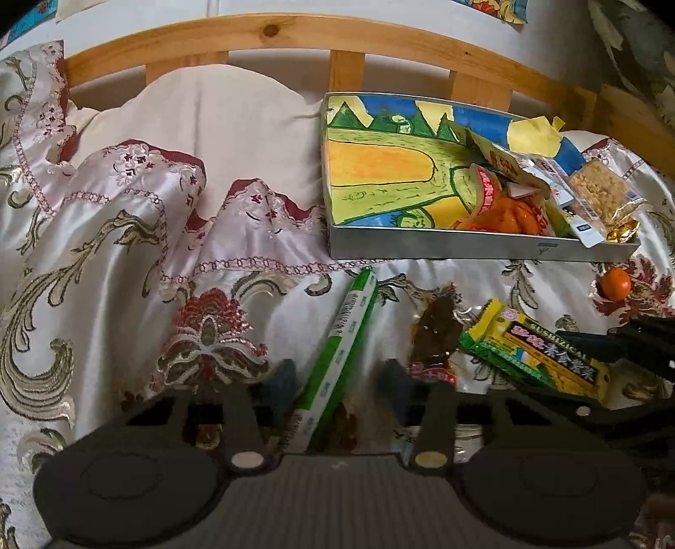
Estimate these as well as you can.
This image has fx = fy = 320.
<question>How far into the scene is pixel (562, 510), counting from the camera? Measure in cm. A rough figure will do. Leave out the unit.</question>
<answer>4</answer>
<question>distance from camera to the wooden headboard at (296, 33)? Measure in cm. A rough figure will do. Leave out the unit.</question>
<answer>30</answer>
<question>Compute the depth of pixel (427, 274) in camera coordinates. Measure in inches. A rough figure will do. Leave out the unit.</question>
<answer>9</answer>
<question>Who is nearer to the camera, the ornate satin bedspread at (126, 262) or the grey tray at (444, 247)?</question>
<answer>ornate satin bedspread</answer>
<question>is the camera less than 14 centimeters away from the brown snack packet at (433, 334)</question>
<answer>Nope.</answer>
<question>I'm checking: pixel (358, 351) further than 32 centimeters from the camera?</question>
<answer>Nope.</answer>
